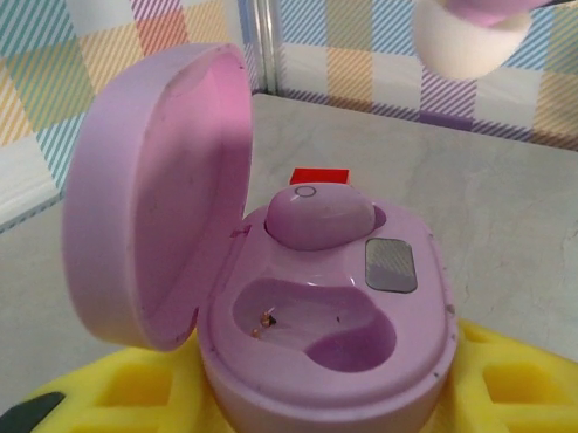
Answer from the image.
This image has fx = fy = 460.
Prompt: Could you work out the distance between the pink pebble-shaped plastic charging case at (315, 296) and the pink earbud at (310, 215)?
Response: 0.6 inches

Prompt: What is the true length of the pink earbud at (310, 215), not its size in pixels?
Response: 0.8 inches

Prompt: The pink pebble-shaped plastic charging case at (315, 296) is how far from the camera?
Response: 2.9 inches

